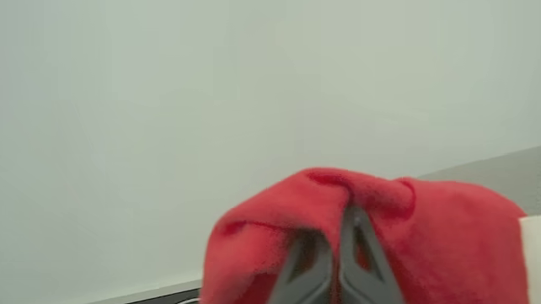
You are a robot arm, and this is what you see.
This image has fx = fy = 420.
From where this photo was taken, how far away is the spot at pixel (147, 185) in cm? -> 81.6 cm
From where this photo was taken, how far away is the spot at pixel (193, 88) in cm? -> 74.1 cm
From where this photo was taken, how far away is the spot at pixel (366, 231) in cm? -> 9.1 cm
